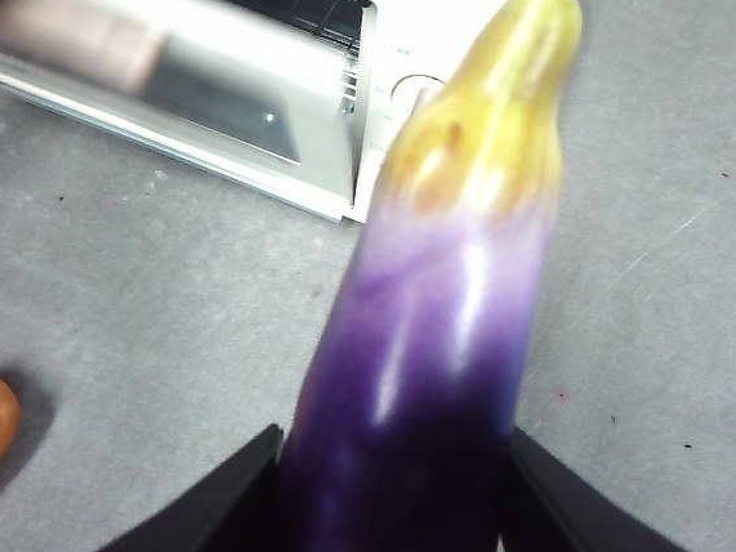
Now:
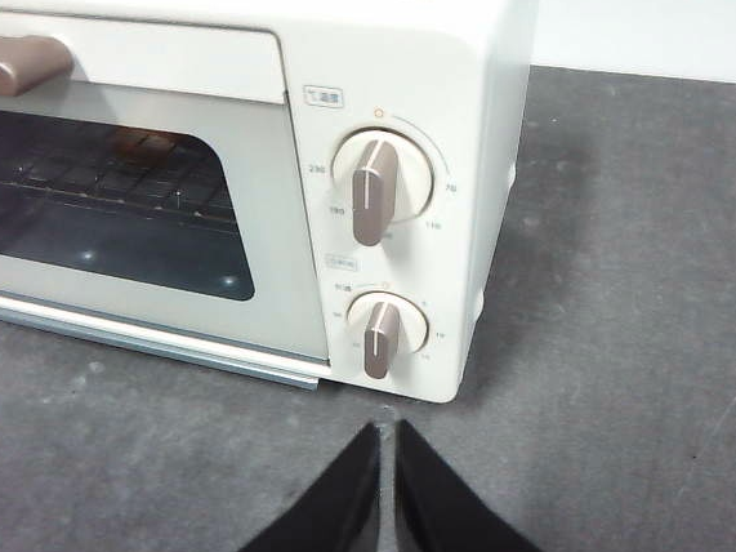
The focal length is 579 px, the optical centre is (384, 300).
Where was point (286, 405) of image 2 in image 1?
[313, 229]
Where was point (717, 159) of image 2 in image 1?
[689, 54]
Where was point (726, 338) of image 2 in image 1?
[638, 221]
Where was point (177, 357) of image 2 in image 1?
[228, 179]
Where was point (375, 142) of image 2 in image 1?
[429, 88]
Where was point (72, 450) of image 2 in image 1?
[154, 241]
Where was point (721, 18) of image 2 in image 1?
out of view
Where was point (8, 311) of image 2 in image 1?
[84, 117]
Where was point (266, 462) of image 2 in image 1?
[298, 269]
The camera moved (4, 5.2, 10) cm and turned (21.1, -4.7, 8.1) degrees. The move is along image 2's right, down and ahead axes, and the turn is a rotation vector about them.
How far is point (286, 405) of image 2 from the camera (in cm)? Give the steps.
In image 1: (313, 229)
Lens distortion: small
With the camera's turn undone = (313, 229) rotated by (-21.1, 4.7, -8.1) degrees = (366, 452)
Disparity in x = 366 − 286 = 80 px
Pixels from centre = 366 − 384 = -18 px
Depth = (focal length × move right − pixels from centre × move ahead) ÷ disparity = (579 × 4 − (-18) × 10) ÷ 80 = (2316 − (-180)) ÷ 80 = 2496 ÷ 80 = 31.2 cm
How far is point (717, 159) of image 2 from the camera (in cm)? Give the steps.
In image 1: (689, 54)
Lens distortion: small
With the camera's turn undone = (689, 54) rotated by (-21.1, 4.7, -8.1) degrees = (698, 234)
Disparity in y = 234 − 159 = 75 px
Pixels from centre = 234 − 300 = -66 px
Depth = (focal length × move down − pixels from centre × move ahead) ÷ disparity = (579 × 5.2 − (-66) × 10) ÷ 75 = (3010.8 − (-660)) ÷ 75 = 3670.8 ÷ 75 = 48.9 cm
